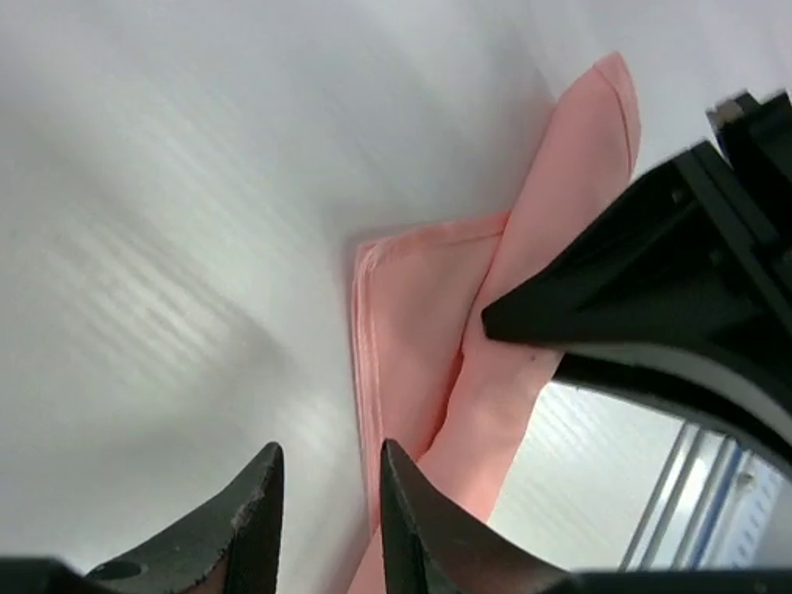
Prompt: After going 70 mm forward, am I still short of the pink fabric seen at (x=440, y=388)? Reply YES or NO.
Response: NO.

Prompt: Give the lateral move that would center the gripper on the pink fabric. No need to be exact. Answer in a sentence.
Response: I need to move sideways to line up with the pink fabric, and the move is 41 mm right.

